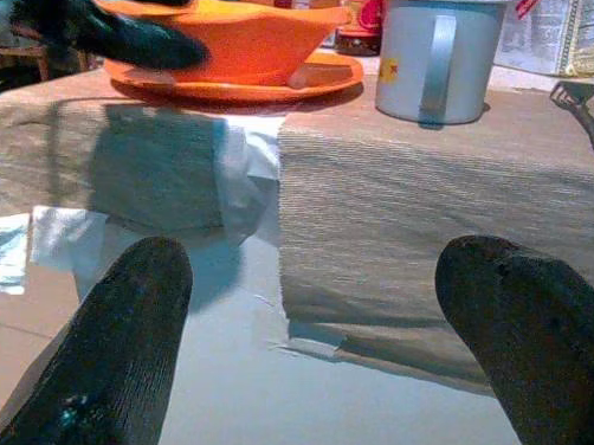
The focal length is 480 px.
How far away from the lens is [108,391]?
0.06m

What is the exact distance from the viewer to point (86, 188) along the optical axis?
0.35 m

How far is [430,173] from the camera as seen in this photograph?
0.28 m

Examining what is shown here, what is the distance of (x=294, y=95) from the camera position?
324 mm

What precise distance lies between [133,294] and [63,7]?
0.648ft

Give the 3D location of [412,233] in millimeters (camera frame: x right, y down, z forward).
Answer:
(72, 7, 304)

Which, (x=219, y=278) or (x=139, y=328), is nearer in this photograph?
(x=139, y=328)

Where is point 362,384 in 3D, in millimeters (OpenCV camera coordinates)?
(54, 133, 398)

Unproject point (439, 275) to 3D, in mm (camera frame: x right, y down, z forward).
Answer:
(31, 12, 106)

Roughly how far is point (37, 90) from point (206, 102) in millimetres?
131

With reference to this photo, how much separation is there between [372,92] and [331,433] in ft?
0.99

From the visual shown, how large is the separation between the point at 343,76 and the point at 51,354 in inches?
14.23

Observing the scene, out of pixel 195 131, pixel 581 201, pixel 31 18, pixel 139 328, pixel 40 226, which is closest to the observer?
pixel 139 328

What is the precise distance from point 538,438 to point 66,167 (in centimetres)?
34.9

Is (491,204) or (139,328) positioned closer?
(139,328)

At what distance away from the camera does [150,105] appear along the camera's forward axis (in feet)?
1.07

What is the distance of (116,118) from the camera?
12.62 inches

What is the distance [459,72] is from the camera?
306mm

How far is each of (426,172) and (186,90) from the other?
0.534 feet

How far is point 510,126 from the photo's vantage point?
1.087 ft

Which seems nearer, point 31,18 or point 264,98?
point 31,18

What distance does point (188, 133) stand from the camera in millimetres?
313

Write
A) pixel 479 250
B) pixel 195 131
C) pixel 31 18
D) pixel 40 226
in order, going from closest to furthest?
pixel 479 250 → pixel 31 18 → pixel 195 131 → pixel 40 226
